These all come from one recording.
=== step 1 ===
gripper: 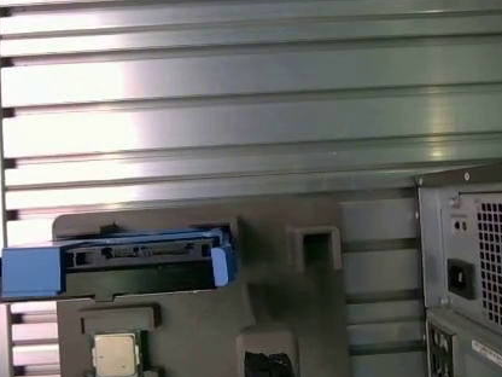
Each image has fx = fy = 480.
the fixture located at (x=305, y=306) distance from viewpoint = 14.4 in
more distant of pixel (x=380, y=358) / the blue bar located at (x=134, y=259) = Pixel (x=380, y=358)
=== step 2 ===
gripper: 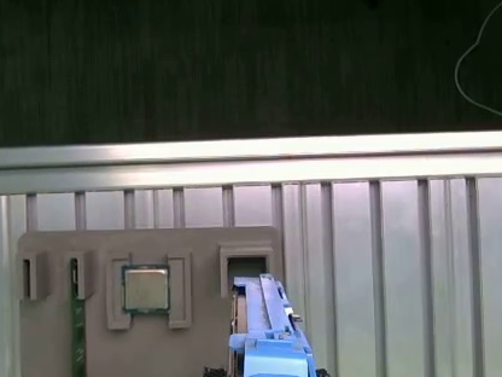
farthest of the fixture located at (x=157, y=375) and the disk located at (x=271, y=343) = The fixture
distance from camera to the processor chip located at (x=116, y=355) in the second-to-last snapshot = 13.6 in
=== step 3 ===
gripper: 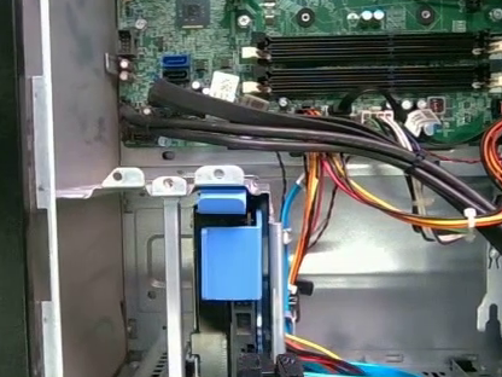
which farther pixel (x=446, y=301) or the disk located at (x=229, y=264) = Pixel (x=446, y=301)
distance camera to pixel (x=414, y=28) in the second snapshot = 48.1 in
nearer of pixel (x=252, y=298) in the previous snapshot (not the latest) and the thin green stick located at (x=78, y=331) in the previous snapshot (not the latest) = Pixel (x=252, y=298) in the previous snapshot (not the latest)
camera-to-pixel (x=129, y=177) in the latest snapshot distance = 6.6 in
